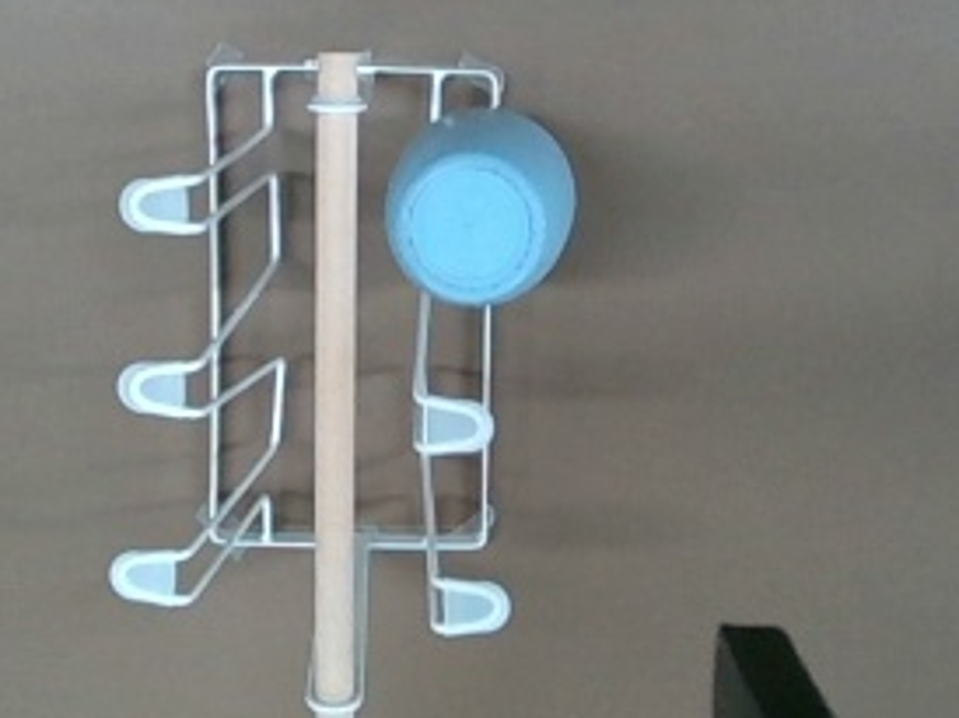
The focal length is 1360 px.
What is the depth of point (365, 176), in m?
0.629
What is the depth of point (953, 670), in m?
0.666
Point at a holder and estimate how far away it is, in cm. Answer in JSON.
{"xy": [173, 380], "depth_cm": 49.1}
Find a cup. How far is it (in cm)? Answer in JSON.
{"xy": [481, 208], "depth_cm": 47.1}
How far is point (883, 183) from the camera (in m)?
0.630
